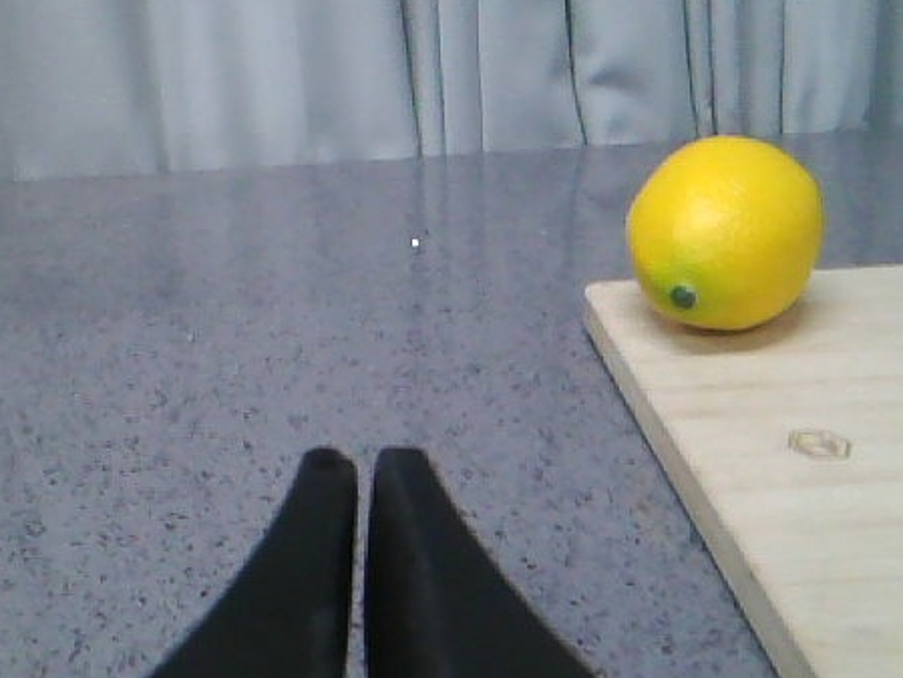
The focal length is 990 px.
(1) To grasp the lemon, what opening width is needed? No need to be exact.
Solution: roughly 67 millimetres
